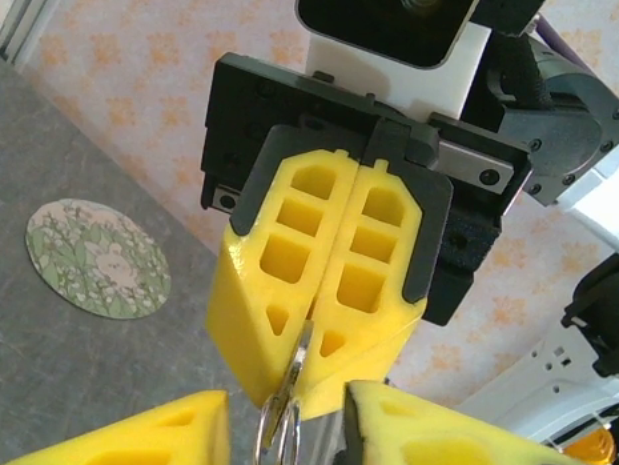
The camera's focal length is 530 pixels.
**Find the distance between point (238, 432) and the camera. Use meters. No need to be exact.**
Around 0.57 m

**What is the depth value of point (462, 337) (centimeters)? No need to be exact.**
Around 82 cm

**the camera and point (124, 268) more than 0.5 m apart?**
Yes

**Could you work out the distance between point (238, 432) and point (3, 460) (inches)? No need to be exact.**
Around 10 in

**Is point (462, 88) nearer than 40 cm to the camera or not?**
Yes

